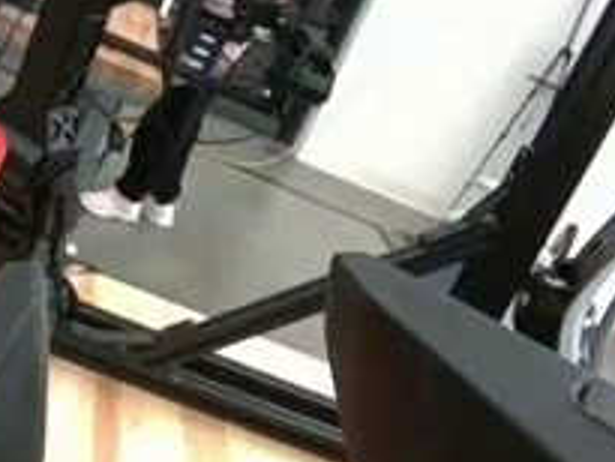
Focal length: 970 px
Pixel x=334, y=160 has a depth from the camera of 569.2cm.
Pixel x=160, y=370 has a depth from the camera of 81.6cm.
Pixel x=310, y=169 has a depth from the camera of 563.8cm.
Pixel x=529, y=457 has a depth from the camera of 7.1cm.
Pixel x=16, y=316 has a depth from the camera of 8.5cm.
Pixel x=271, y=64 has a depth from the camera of 232.4cm.
